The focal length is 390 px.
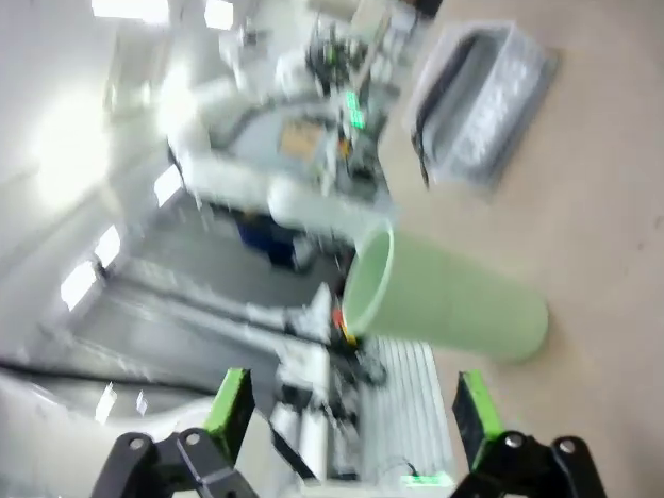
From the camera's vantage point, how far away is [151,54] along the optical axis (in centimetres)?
272.4

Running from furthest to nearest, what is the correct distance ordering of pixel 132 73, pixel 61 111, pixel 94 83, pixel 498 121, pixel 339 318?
pixel 132 73 > pixel 94 83 > pixel 61 111 > pixel 339 318 > pixel 498 121

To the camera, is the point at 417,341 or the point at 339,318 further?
the point at 339,318

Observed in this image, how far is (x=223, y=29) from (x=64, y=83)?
2.892 metres

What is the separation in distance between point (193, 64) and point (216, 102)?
3.354 m

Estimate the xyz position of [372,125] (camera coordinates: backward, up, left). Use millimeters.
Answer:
(-2363, 793, -261)

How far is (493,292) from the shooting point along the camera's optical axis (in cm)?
27.4

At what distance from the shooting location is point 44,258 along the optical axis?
6.996ft

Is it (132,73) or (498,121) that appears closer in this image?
(498,121)

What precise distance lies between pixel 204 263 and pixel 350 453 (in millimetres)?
3218

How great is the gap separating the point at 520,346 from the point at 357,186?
8.117 ft

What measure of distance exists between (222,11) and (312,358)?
425.3 cm

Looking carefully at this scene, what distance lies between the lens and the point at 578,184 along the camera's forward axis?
293mm

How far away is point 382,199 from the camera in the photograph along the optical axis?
107.99 inches

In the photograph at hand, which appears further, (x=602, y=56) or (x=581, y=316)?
(x=602, y=56)

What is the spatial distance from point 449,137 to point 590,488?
0.432 metres

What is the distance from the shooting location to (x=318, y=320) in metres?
1.227

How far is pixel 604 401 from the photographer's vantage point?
0.198 meters

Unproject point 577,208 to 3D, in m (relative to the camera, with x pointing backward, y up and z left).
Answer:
(-0.287, 0.037, -0.214)

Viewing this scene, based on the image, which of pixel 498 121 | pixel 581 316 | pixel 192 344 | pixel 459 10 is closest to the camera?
pixel 581 316

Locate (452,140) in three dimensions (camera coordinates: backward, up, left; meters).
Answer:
(-0.441, 0.132, -0.147)

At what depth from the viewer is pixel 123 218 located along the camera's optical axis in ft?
10.907

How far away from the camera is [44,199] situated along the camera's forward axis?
77.69 inches
